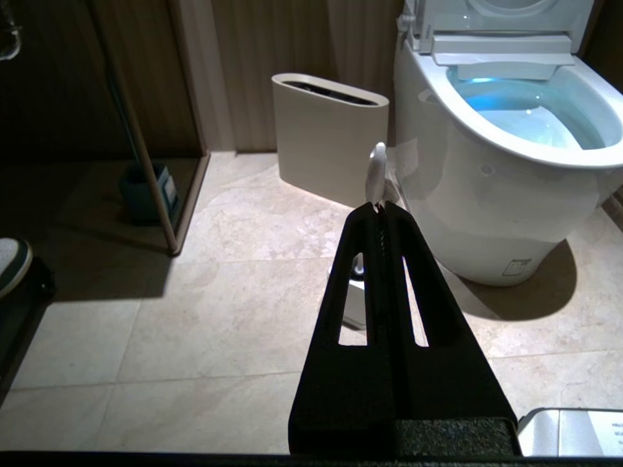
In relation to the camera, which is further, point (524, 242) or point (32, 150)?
point (32, 150)

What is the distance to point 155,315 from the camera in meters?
0.932

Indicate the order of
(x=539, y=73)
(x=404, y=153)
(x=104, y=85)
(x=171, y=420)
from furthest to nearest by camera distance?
1. (x=104, y=85)
2. (x=404, y=153)
3. (x=539, y=73)
4. (x=171, y=420)

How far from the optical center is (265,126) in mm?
1357

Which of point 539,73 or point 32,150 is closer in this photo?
point 539,73

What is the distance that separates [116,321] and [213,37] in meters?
0.775

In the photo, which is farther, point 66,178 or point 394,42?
point 66,178

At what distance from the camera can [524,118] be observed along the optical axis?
97.6cm

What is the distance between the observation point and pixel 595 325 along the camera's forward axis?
0.861m

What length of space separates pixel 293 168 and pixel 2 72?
844mm

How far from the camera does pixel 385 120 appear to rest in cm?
102.3

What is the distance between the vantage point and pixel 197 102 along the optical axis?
129.2 centimetres

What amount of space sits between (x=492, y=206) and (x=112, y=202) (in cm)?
101.8

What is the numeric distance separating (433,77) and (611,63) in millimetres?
668

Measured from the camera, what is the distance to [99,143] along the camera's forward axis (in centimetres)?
138.1

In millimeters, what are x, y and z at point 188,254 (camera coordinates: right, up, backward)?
(-302, -51, -1066)

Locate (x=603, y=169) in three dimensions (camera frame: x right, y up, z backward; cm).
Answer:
(45.4, 10.0, -61.9)

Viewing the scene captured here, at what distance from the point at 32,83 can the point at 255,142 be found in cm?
64.0

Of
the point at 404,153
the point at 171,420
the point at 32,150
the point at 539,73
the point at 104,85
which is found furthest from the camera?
the point at 32,150

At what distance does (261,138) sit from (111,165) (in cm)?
48.3

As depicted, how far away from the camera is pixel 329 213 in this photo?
1163mm

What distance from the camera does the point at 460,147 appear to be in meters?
0.749

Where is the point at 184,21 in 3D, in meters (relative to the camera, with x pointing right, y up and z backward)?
(-0.332, 0.562, -1.135)
